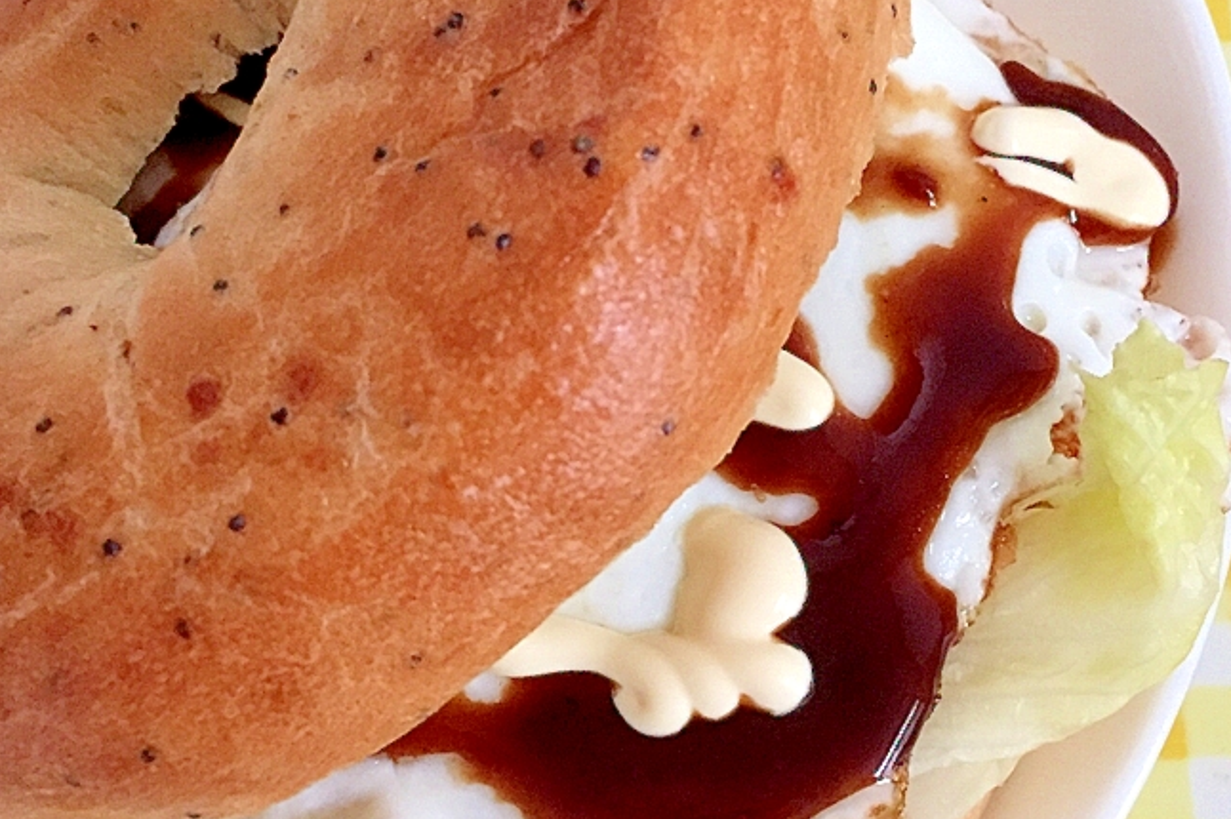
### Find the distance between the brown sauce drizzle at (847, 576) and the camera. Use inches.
8 in

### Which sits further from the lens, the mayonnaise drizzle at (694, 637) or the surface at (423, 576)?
The mayonnaise drizzle at (694, 637)

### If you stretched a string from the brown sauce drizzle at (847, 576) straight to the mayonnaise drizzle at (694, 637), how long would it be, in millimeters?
14 mm

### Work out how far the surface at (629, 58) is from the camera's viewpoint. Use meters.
0.16 m

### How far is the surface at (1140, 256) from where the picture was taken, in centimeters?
21 cm

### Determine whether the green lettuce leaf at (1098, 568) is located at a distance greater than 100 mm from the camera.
Yes

